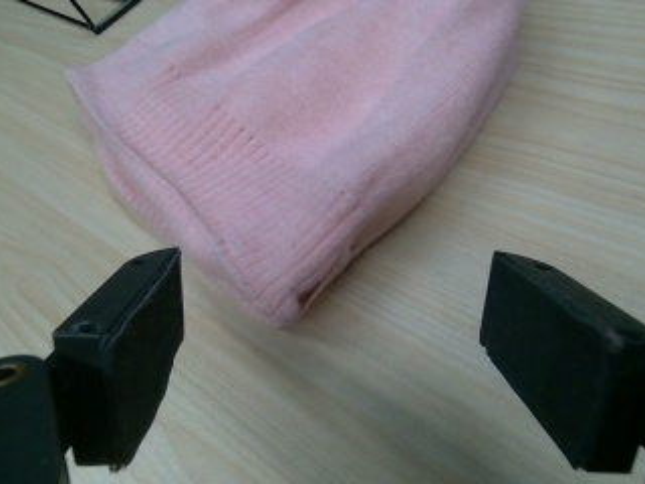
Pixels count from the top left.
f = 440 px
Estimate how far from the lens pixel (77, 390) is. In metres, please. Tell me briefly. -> It's roughly 0.062 m from the lens.
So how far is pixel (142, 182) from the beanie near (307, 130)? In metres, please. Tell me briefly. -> Estimated: 0.074 m.
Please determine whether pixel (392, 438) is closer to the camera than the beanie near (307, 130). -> yes
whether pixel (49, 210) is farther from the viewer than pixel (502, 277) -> yes
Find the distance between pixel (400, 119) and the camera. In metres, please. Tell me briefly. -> Approximately 0.161 m.
